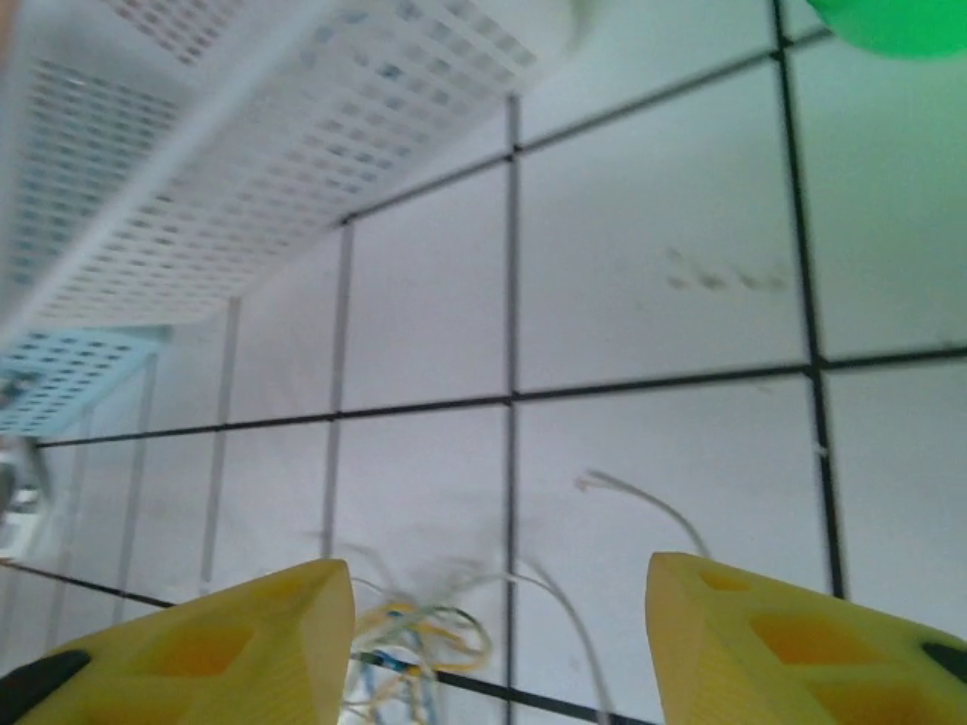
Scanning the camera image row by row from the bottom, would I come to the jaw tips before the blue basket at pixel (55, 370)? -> Yes.
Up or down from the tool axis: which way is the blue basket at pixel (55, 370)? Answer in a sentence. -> For pointing at the blue basket at pixel (55, 370), the required vertical shift in the gripper's own frame is down.
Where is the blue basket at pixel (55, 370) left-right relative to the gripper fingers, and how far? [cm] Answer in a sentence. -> Relative to the jaws, the side-to-side position of the blue basket at pixel (55, 370) is 28.4 cm to the left.
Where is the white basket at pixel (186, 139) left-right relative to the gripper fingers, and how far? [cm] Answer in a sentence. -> Relative to the jaws, the side-to-side position of the white basket at pixel (186, 139) is 9.5 cm to the left.
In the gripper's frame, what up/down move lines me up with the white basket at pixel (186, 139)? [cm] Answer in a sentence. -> The TCP, moving up or down in the gripper's frame to center on the white basket at pixel (186, 139), needs to go 5.4 cm up.
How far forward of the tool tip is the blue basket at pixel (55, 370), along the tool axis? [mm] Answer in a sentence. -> Depth-wise, along the approach, the blue basket at pixel (55, 370) lies in front of the fingers by 277 mm.
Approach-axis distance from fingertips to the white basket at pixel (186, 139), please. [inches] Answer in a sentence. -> The axial distance from the jaws to the white basket at pixel (186, 139) is 5.1 in.
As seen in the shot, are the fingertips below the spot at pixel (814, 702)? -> No.
